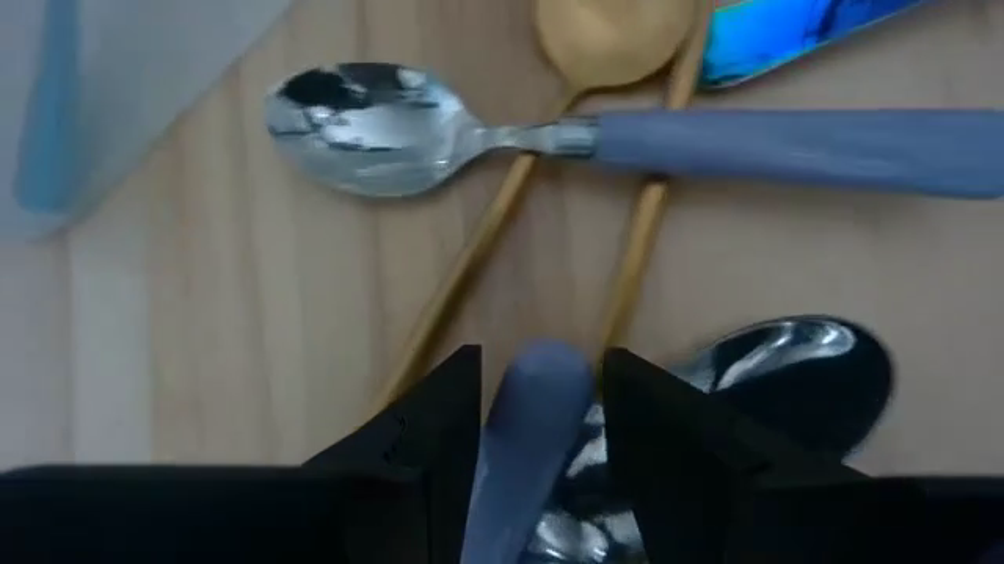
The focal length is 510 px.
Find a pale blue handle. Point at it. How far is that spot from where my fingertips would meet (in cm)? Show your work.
Where the fingertips would meet: pixel (552, 375), depth ≈ 11.0 cm
Pale blue handle: pixel (912, 151), depth ≈ 10.3 cm
Forward = object depth - fingertip depth = 10.3 - 11.0 = -0.7 cm
Right of the fingertips ≈ 7.3 cm
Down from the fingertips ≈ -4.7 cm
Distance = √(forward² + right² + down²) = √((-0.7)² + 7.3² + (-4.7)²) = 8.7 cm
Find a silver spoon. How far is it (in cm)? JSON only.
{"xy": [374, 127], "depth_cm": 12.1}
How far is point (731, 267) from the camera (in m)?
0.12
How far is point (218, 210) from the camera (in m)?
0.14
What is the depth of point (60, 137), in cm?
14.6
